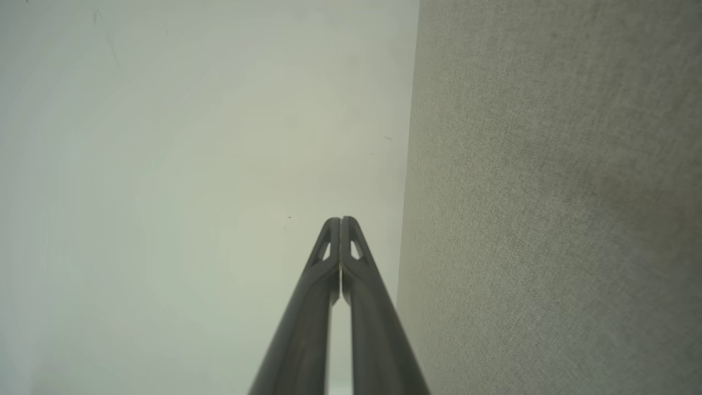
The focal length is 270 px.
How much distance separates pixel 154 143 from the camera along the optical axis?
0.49 metres

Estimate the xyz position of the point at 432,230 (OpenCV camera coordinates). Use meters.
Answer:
(0.094, 0.013, 0.320)

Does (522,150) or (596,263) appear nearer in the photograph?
(596,263)

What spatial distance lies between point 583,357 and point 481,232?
4.05 inches

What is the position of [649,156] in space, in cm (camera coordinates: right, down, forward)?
(11.6, -2.5, 10.0)

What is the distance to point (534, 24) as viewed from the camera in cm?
14.9

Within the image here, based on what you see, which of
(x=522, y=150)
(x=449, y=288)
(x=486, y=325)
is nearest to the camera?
(x=522, y=150)

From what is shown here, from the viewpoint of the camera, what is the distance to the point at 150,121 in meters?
0.48

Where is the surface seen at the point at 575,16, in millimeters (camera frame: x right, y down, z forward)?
(107, -98, 123)

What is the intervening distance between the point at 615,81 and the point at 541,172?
0.05 metres

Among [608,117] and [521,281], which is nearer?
[608,117]

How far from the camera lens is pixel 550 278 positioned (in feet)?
0.49

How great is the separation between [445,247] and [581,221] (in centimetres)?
15.9

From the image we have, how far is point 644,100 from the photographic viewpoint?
0.10 meters

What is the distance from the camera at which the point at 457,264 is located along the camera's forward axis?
0.26 m

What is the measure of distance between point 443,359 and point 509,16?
31.9 centimetres

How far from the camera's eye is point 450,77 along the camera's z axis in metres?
0.26

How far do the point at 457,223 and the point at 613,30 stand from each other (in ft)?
0.56

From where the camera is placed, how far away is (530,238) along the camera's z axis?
0.540 feet

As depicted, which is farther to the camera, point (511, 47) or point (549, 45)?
point (511, 47)

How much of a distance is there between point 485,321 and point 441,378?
0.14m

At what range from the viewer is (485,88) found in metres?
0.20

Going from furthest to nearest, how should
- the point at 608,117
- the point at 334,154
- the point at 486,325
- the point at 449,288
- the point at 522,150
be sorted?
the point at 334,154 → the point at 449,288 → the point at 486,325 → the point at 522,150 → the point at 608,117
